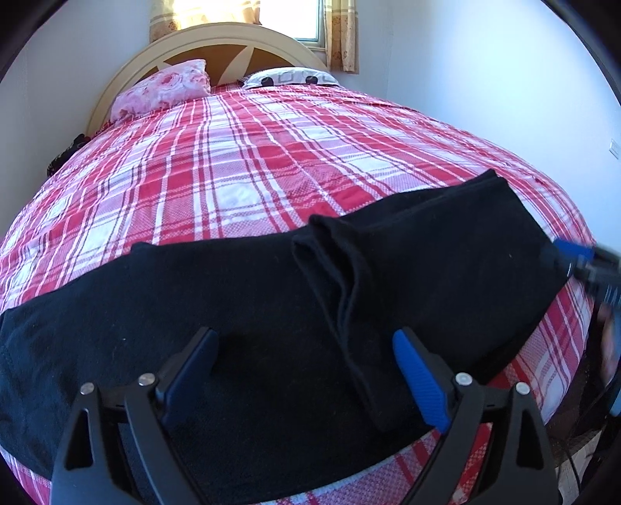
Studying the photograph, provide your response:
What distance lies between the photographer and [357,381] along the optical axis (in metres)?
0.10

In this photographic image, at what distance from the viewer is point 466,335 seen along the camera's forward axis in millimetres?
109

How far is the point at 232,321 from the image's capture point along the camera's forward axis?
0.12 meters

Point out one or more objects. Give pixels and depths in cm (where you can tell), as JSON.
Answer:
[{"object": "red plaid bed", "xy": [252, 163], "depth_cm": 27.9}, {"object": "folded ridge", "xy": [342, 280], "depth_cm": 12.3}, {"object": "cream headboard", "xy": [217, 43]}, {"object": "pink pillow", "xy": [163, 89], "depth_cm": 76.6}, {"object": "white patterned pillow", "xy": [291, 76], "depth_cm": 108.3}]

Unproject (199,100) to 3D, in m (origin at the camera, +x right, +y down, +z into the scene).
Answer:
(-0.469, -0.752, 0.812)

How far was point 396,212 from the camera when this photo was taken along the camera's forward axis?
17.9cm

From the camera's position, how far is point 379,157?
28.5 centimetres

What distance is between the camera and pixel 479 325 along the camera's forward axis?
111 millimetres

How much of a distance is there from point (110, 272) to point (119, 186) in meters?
0.21

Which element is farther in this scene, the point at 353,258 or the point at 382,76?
the point at 382,76

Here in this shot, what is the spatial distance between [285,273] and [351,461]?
0.11 m

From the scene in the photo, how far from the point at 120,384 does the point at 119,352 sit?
2.0 centimetres

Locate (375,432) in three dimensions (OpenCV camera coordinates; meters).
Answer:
(0.033, 0.076, 0.085)

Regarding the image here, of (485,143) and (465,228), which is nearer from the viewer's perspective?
(465,228)

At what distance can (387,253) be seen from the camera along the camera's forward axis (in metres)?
0.14

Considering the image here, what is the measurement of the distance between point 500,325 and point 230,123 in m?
0.55

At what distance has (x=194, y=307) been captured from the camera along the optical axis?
0.406ft

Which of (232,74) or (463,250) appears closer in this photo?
(463,250)
